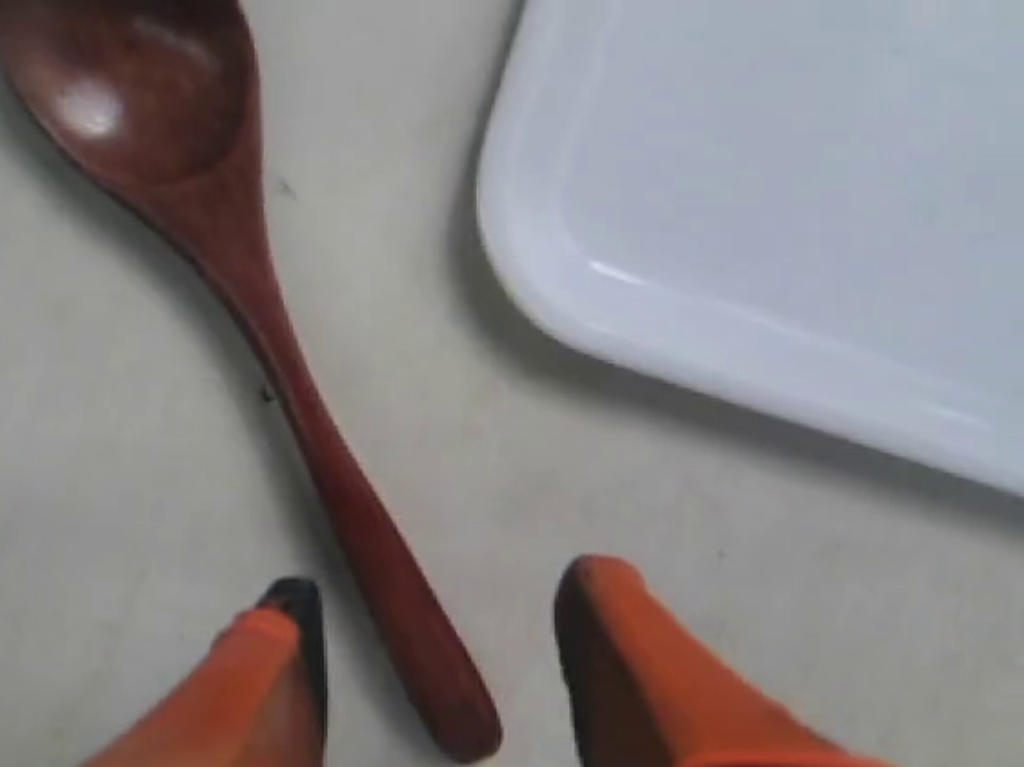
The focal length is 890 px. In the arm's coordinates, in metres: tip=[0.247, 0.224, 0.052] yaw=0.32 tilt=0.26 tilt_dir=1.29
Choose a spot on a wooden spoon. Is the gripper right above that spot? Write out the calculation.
Wooden spoon: pixel (144, 86)
Where the gripper would land: (401, 531)
Error right in the image ≈ -0.046 m
Error up in the image ≈ 0.081 m
Image right, in the arm's axes = (cos(yaw), sin(yaw)) = (cos(0.32), sin(0.32)) = (0.949, 0.315)
Image up, in the arm's axes = (-sin(yaw), cos(yaw)) = (-0.315, 0.949)
Move = error right × image right + error up × image up = -0.046 × (0.949, 0.315) + 0.081 × (-0.315, 0.949) = (-0.069, 0.062) m
New position = tip + move = (0.247, 0.224) + (-0.069, 0.062) = (0.178, 0.286) m
Distance to move = √((-0.069)² + 0.062²) = 0.093 m
Lined up (within 0.02 m)? 0.093 ≥ 0.02, so no
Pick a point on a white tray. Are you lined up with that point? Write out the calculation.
White tray: pixel (755, 200)
Where the gripper would land: (401, 531)
Error right in the image ≈ 0.073 m
Error up in the image ≈ 0.065 m
Image right, in the arm's axes = (cos(yaw), sin(yaw)) = (cos(0.32), sin(0.32)) = (0.949, 0.315)
Image up, in the arm's axes = (-sin(yaw), cos(yaw)) = (-0.315, 0.949)
Move = error right × image right + error up × image up = 0.073 × (0.949, 0.315) + 0.065 × (-0.315, 0.949) = (0.049, 0.085) m
New position = tip + move = (0.247, 0.224) + (0.049, 0.085) = (0.296, 0.309) m
Distance to move = √(0.049² + 0.085²) = 0.098 m
Lined up (within 0.02 m)? 0.098 ≥ 0.02, so no
